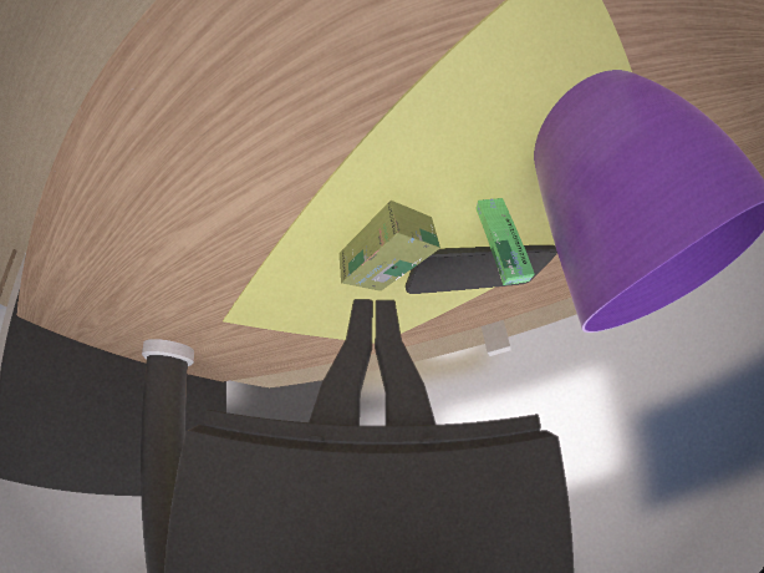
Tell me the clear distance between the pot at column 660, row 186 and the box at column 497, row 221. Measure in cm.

1.8 cm

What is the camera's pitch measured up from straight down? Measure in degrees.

64 deg

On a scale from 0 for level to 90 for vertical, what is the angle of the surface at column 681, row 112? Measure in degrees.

83 deg

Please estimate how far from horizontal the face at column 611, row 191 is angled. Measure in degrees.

85 deg

